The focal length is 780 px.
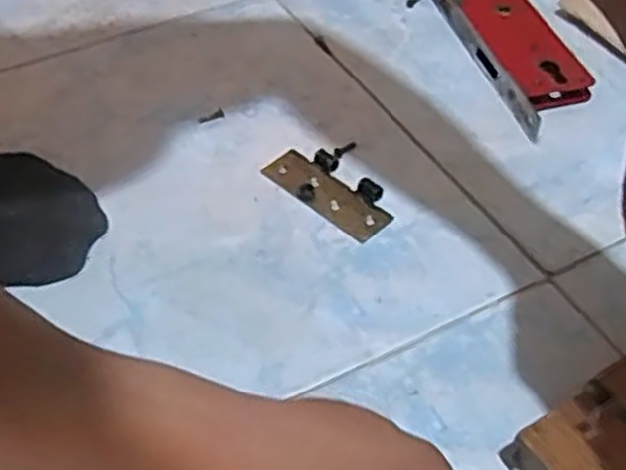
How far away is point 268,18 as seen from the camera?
2.247 feet

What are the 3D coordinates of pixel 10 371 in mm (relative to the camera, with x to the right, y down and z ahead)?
(-85, 38, 223)

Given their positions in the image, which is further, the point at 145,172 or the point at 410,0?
the point at 410,0

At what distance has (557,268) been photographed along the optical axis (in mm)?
471

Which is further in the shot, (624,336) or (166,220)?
(166,220)

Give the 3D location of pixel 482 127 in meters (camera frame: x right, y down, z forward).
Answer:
(0.123, -0.078, 0.567)

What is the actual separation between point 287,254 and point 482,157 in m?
0.157

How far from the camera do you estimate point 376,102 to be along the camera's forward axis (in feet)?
1.959

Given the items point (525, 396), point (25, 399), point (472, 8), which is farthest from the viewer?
point (472, 8)

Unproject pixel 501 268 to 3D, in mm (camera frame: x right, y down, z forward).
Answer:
(115, 21, 475)

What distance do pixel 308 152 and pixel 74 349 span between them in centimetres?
34.5

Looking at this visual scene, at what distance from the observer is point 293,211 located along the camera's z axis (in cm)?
51.4

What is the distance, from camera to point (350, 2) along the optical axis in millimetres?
706

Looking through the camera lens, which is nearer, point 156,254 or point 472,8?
point 156,254

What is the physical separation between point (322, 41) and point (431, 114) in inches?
5.14

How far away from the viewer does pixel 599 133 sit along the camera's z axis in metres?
0.557

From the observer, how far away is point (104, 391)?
0.223 meters

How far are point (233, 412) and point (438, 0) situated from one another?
0.537 metres

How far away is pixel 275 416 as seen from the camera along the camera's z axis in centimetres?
23.7

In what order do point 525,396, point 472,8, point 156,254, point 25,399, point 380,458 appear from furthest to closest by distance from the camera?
1. point 472,8
2. point 156,254
3. point 525,396
4. point 380,458
5. point 25,399

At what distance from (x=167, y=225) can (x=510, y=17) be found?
0.330 meters

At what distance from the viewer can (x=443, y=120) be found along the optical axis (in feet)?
1.887

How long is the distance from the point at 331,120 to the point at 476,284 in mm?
188
